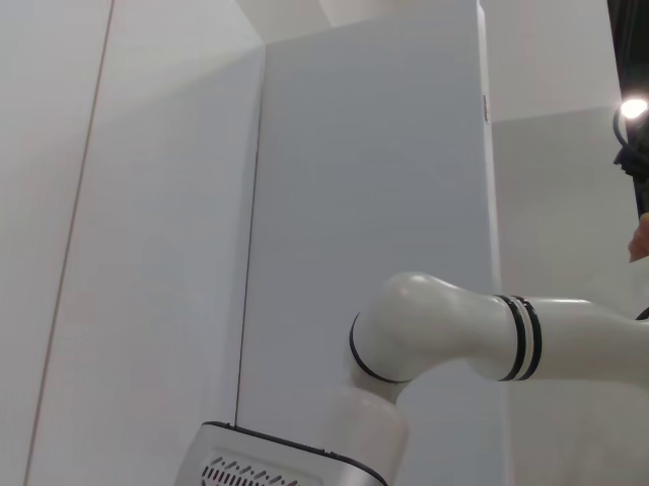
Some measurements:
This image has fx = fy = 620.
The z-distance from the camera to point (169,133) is 82.5 cm.
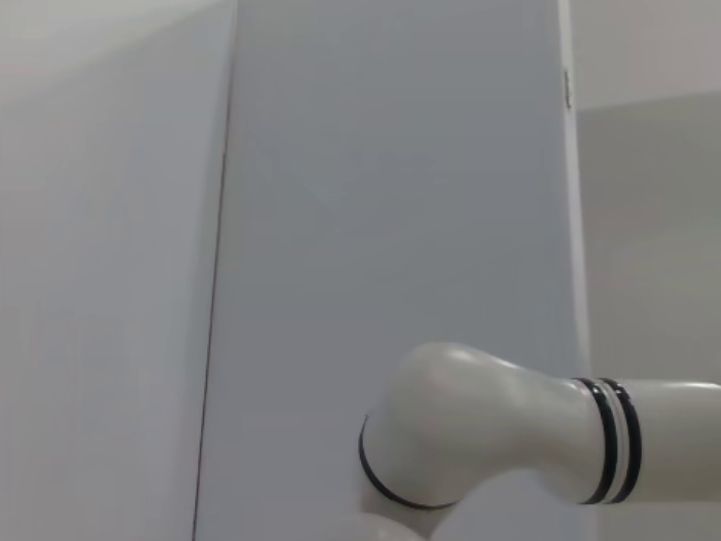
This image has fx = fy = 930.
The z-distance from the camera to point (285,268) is 97.8 cm.
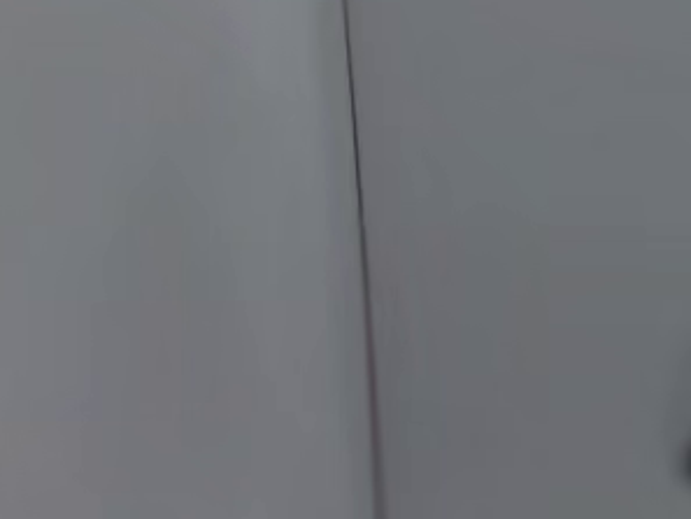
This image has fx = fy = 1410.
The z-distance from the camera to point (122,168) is 65.6 cm.
